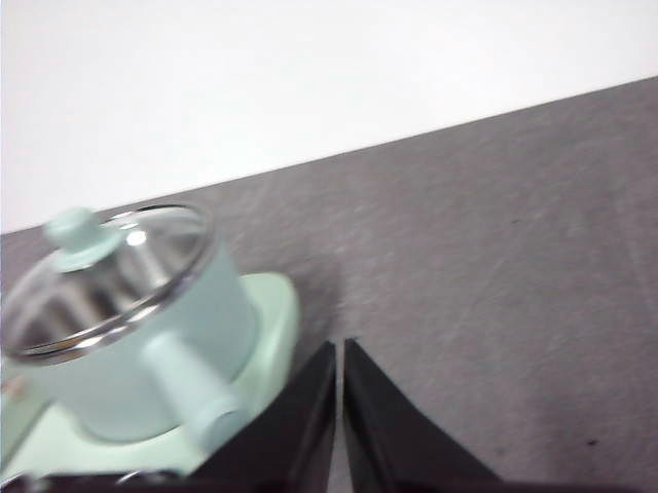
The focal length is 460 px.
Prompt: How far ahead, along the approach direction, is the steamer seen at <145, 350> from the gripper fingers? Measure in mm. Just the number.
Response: 126

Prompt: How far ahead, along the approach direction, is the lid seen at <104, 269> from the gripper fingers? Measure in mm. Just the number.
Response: 177

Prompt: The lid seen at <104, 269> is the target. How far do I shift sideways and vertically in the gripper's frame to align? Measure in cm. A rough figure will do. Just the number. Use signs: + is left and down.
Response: 15, 5

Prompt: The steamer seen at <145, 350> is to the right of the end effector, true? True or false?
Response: False.

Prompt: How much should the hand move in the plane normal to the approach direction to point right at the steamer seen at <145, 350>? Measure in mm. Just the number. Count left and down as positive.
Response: 112, 83

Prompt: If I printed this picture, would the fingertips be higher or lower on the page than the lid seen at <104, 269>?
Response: Lower.

